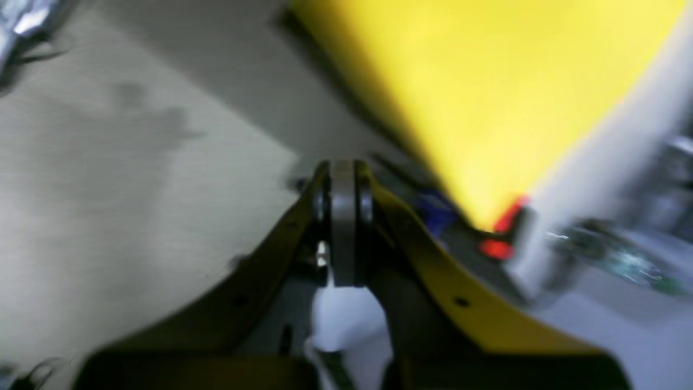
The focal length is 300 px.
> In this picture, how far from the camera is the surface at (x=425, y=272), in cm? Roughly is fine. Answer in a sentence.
The surface at (x=425, y=272) sits 7 centimeters from the camera.
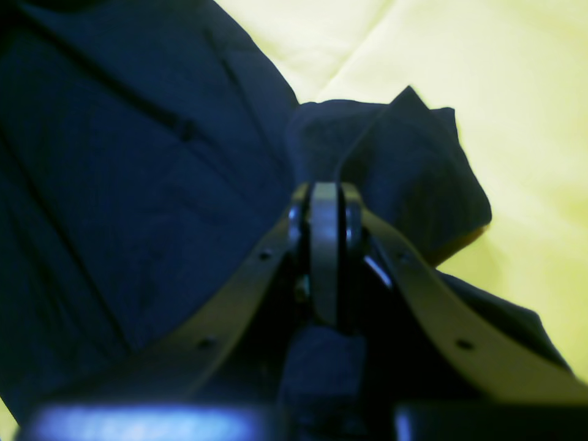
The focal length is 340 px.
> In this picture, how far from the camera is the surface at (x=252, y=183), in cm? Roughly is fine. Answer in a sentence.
The surface at (x=252, y=183) sits 23 centimeters from the camera.
